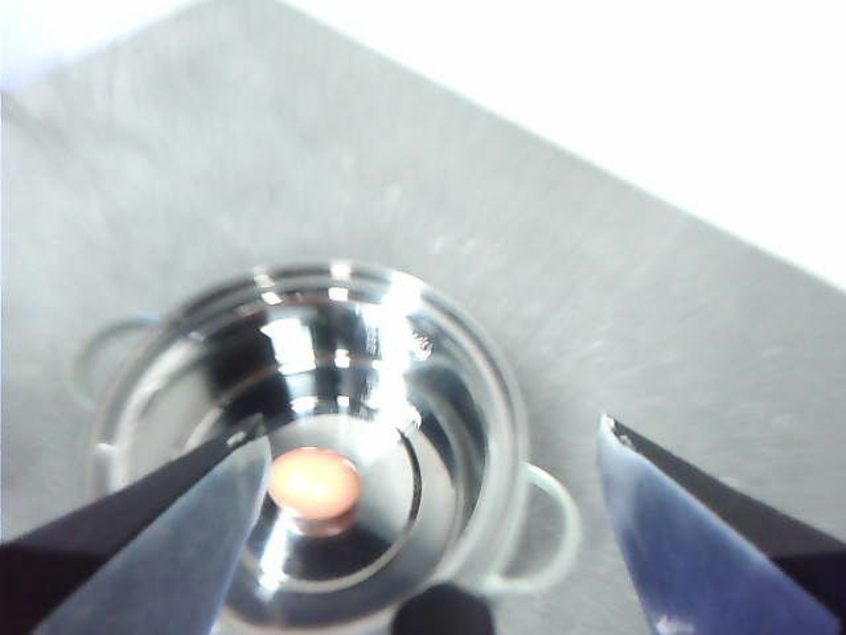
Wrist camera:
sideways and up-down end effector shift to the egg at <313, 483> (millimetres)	77 left / 169 down
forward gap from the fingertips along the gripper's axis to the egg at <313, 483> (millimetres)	206
